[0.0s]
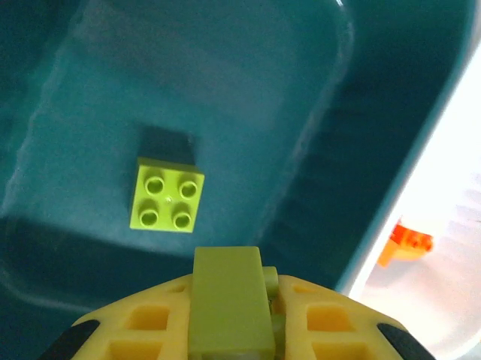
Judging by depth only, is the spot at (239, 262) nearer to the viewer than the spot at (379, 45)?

Yep

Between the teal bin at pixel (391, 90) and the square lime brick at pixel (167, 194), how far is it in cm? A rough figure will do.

About 13 centimeters

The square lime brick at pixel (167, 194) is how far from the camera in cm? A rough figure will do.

About 14 centimeters

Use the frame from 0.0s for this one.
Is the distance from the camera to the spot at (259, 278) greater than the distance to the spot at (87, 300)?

Nope

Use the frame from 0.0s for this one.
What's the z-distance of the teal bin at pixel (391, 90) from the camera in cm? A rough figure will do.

About 15 centimeters

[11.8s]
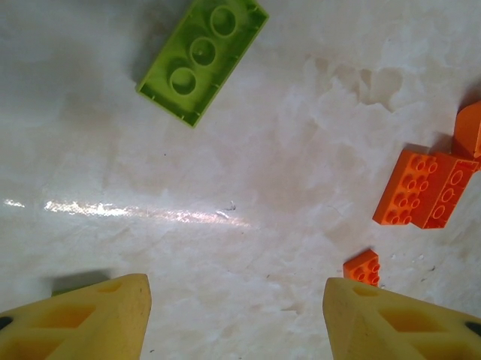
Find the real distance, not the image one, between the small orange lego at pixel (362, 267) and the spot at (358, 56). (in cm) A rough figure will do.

About 18 centimeters

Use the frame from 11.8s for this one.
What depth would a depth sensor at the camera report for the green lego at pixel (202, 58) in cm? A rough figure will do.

About 14 centimeters

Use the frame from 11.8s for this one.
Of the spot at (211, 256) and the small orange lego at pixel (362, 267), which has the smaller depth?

The spot at (211, 256)

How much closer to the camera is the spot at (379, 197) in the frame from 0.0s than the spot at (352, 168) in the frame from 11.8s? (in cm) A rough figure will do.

8 centimeters

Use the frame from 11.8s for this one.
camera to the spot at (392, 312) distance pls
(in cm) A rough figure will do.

About 7 centimeters

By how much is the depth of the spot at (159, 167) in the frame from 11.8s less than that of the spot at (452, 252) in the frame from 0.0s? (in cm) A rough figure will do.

9 centimeters

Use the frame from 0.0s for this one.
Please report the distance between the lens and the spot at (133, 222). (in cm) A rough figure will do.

About 14 centimeters

